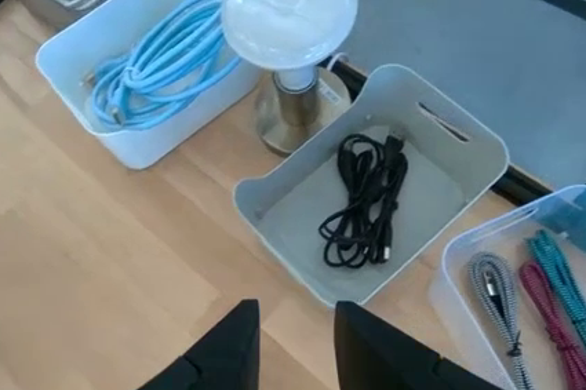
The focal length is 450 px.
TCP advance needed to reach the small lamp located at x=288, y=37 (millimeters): 238
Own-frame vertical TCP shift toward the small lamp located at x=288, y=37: up
